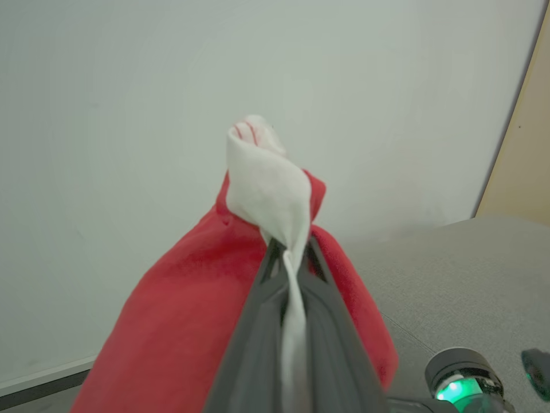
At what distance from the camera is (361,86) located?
0.807 metres

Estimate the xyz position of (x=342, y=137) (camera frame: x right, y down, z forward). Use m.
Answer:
(0.200, -0.203, 0.833)

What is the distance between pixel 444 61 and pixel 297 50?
63.5 centimetres

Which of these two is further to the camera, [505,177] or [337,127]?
[505,177]

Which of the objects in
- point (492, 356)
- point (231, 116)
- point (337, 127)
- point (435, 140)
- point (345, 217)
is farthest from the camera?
point (435, 140)

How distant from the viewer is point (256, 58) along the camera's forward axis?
0.625m

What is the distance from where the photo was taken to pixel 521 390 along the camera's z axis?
1.123ft

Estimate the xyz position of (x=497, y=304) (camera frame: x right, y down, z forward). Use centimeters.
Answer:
(41.3, 18.2, 48.5)

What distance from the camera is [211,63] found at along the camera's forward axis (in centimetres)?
57.8

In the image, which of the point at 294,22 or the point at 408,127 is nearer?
the point at 294,22

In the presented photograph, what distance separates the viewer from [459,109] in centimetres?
111.5

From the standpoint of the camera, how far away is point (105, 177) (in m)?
0.537

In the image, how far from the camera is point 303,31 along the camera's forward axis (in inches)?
26.03

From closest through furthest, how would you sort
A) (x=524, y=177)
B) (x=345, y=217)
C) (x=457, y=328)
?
(x=457, y=328)
(x=345, y=217)
(x=524, y=177)

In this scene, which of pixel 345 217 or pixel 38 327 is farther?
pixel 345 217

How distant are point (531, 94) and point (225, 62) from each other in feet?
4.621

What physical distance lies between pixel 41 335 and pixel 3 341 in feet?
0.197

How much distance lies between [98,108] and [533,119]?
5.403ft

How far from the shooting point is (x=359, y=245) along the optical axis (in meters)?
1.040

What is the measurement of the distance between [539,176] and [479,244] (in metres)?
0.844

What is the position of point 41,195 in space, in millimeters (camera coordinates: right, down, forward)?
(-407, -20, 490)

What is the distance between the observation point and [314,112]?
754mm

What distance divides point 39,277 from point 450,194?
5.027 feet
